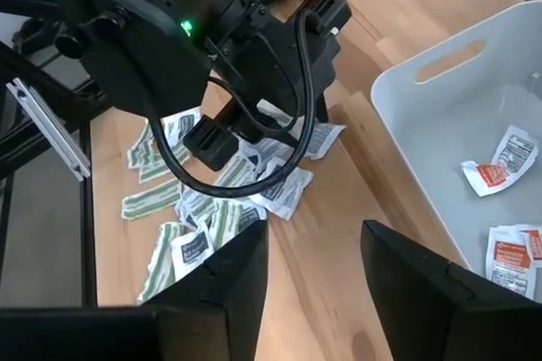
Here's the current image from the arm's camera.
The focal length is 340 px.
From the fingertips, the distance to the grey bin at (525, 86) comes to 0.27 metres.
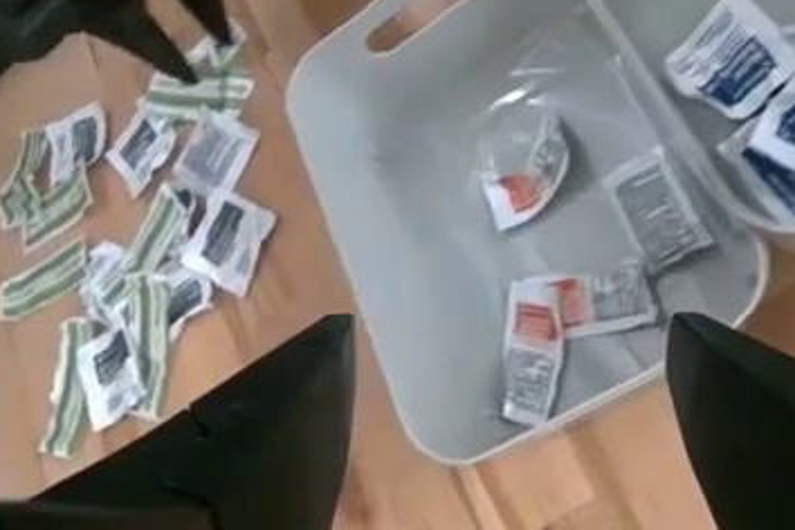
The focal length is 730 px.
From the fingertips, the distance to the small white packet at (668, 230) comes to 0.21 metres.
